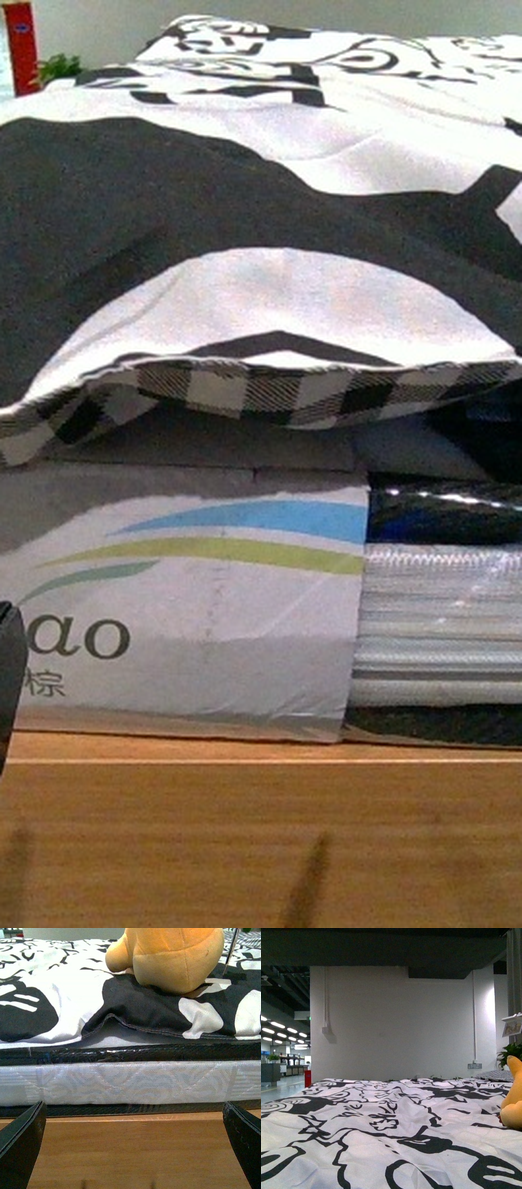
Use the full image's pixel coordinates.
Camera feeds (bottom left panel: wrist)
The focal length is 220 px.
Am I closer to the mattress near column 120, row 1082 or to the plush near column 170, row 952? the mattress
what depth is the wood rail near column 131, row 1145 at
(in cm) 26.2 centimeters
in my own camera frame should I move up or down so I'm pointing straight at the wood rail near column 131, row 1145 down
